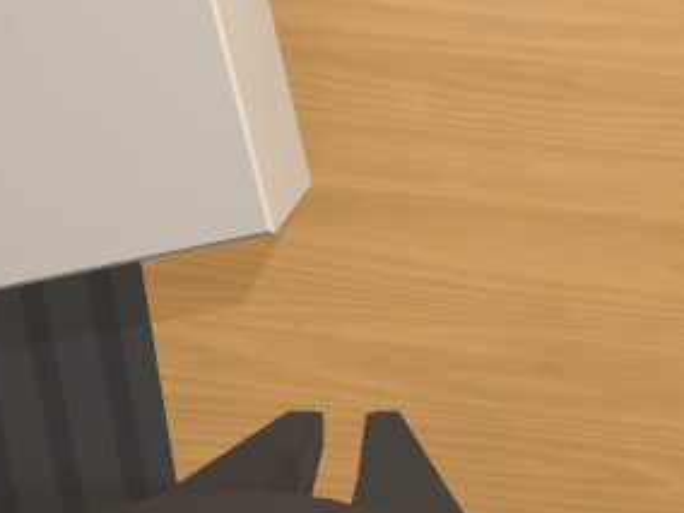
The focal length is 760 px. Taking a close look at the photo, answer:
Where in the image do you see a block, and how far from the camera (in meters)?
(97,95), 0.136 meters

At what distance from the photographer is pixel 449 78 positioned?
0.188m

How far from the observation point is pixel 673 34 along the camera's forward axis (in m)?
0.181

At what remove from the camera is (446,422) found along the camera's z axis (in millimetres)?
212

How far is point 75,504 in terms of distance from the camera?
0.227 meters

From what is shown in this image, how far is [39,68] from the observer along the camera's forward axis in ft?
0.446
